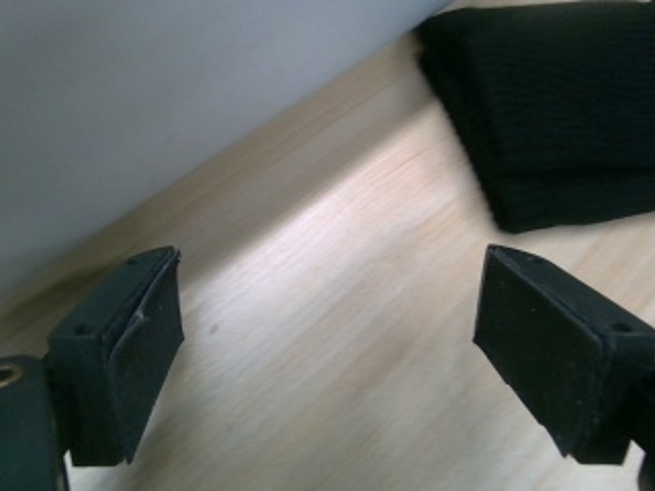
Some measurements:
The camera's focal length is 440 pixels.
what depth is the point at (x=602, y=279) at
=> 14.5 cm
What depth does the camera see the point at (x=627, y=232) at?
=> 15.5 cm
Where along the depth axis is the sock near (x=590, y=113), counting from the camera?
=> 15.0 cm
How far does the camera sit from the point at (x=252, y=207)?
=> 12.7 cm
